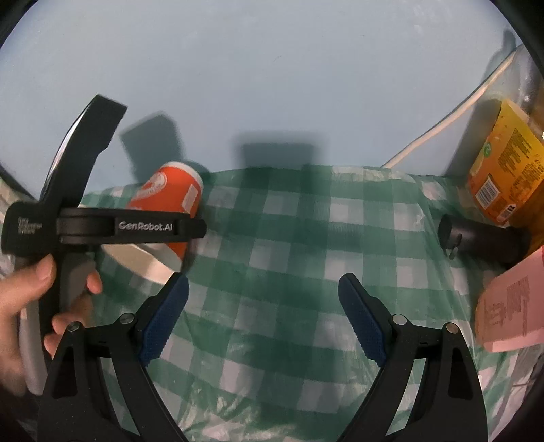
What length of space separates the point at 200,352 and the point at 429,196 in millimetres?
285

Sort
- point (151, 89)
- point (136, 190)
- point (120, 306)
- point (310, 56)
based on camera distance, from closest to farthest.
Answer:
point (310, 56)
point (151, 89)
point (120, 306)
point (136, 190)

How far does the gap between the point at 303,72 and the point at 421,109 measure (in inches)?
4.70

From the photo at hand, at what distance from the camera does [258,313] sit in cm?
16.7

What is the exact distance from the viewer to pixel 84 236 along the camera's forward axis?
0.084 meters

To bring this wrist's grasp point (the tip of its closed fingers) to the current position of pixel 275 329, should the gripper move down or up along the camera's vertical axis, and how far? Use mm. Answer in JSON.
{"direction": "down", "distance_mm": 52}

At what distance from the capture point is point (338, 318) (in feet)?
0.500

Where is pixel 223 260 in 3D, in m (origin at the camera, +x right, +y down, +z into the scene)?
(-0.039, 0.037, 0.198)

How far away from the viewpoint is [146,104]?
0.170 meters

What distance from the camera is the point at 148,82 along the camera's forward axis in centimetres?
14.6

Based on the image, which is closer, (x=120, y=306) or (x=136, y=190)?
(x=120, y=306)

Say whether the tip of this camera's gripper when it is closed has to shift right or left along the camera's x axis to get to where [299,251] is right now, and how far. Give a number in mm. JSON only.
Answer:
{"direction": "right", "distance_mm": 31}

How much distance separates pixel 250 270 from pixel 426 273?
0.170 m

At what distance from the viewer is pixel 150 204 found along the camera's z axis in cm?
16.9

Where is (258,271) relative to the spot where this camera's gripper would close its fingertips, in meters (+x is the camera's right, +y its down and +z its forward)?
(-0.006, 0.008, 0.058)

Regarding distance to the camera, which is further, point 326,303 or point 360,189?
point 360,189

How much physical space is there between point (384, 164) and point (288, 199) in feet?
0.401

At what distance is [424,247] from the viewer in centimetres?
16.3

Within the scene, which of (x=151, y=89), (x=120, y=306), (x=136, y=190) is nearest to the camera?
(x=151, y=89)

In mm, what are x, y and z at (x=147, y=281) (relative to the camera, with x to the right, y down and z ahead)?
(-129, 65, 199)

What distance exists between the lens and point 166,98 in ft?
0.541

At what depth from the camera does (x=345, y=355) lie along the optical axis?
13.5 centimetres

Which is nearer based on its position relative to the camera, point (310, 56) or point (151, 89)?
point (310, 56)

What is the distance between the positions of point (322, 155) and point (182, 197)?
153 millimetres

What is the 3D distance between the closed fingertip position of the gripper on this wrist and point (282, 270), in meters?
0.057

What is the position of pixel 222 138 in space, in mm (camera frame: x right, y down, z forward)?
(-45, -90, 212)

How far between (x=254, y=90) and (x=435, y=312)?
0.258 meters
